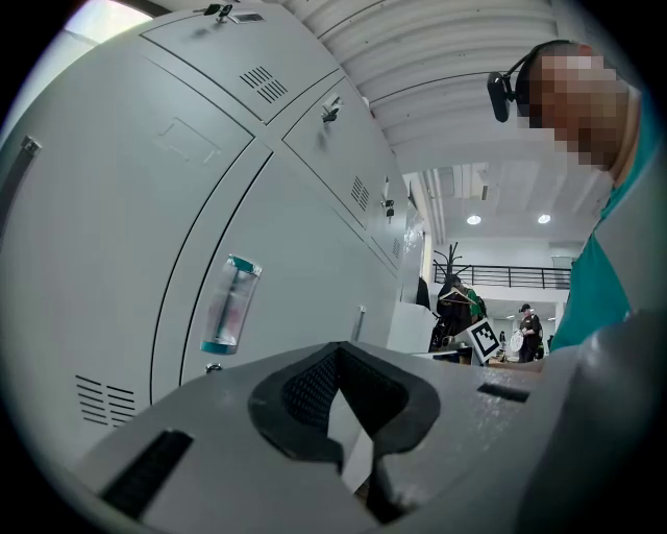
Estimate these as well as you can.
Pixel (272, 276) and pixel (443, 171): which one is nearer to the camera? Answer: pixel (272, 276)
depth of pixel (257, 129)
(in inches) Just the number. Answer: 6.2
Is pixel (271, 355) nearer the camera than pixel (379, 317) is? Yes or no? Answer: yes
